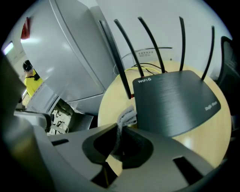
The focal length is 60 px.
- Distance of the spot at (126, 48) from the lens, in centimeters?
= 35.8
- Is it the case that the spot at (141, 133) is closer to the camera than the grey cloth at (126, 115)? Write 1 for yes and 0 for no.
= 1
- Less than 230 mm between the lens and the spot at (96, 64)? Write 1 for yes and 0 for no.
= 0
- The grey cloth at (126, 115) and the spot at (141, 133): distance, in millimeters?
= 43
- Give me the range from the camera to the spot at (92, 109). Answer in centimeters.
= 51.1
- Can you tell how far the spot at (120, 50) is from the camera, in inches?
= 15.0
